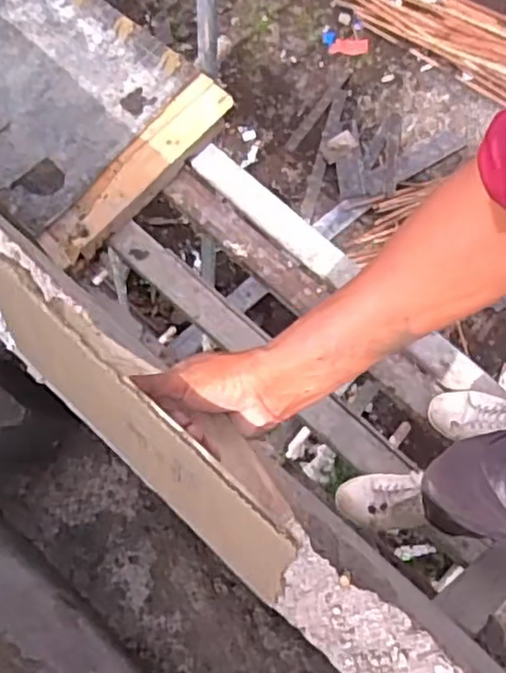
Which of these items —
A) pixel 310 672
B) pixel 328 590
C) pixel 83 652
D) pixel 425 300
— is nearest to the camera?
pixel 425 300

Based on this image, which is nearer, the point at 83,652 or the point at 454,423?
the point at 83,652

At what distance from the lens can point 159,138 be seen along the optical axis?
148.5 cm

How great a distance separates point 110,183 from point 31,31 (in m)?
0.459

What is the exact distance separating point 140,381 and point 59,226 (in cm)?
104.0

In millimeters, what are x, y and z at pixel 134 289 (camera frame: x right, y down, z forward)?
(-260, -106, 1483)

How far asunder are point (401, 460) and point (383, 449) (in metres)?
0.044

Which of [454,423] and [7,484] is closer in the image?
[7,484]

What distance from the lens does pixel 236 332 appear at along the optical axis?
1.459 meters

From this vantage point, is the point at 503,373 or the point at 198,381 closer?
the point at 198,381

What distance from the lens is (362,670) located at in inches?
25.65

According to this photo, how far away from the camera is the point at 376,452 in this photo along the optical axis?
1.400 meters

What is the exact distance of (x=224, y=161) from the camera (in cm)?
153.5

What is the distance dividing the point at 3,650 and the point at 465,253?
1.993ft

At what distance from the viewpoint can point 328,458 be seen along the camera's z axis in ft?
4.538

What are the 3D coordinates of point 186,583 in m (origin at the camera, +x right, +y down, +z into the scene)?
(-0.092, 0.346, 0.960)

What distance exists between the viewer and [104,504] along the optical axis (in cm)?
99.8

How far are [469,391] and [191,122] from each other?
0.849m

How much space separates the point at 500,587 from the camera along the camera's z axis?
39.10 inches

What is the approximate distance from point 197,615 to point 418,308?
669mm

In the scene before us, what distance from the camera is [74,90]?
1534 millimetres

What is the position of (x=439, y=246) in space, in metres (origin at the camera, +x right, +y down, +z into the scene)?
(0.127, -0.061, 0.440)

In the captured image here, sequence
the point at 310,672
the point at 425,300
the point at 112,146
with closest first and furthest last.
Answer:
1. the point at 425,300
2. the point at 310,672
3. the point at 112,146
